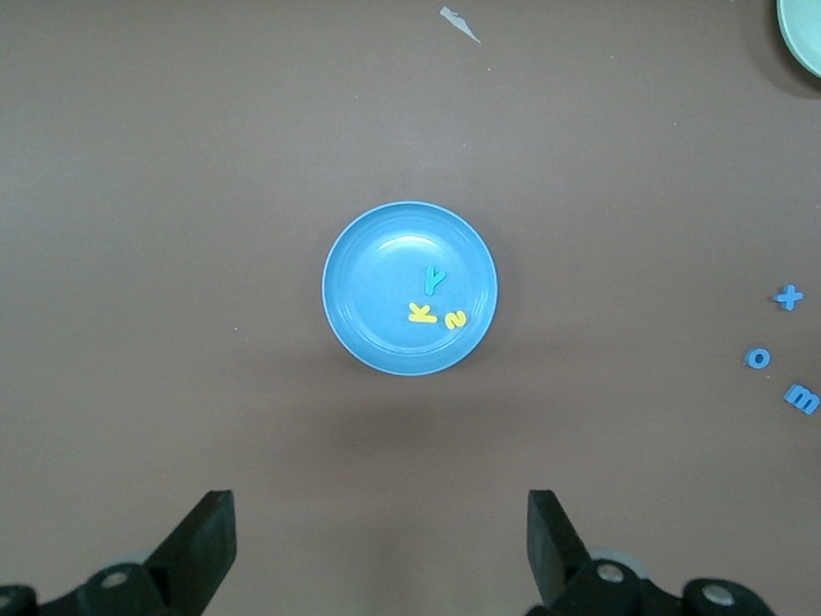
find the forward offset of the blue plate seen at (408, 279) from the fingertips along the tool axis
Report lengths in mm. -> 419 millimetres
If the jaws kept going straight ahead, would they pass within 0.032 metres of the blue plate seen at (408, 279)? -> no
